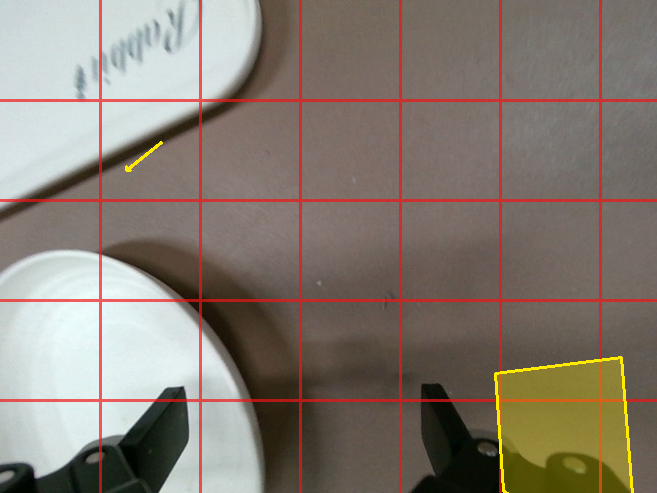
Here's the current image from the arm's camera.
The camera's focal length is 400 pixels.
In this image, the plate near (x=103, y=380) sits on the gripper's left.
